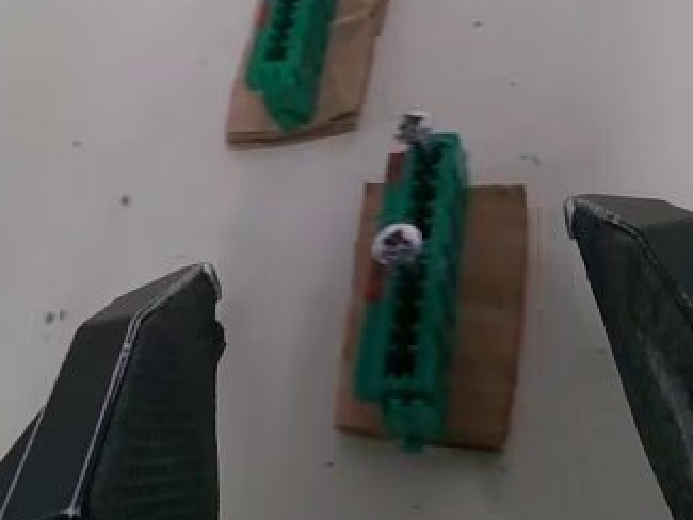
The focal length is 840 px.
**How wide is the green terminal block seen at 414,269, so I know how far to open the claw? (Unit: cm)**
about 1.2 centimeters

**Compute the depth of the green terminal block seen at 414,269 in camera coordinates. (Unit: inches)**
about 4.4 inches

